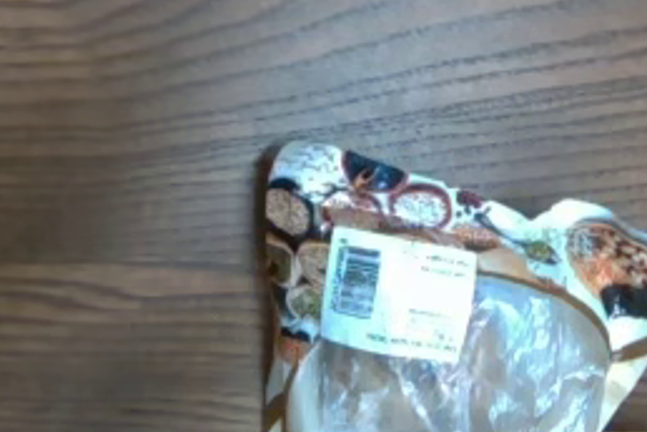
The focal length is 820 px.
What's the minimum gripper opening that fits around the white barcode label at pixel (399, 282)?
48mm.
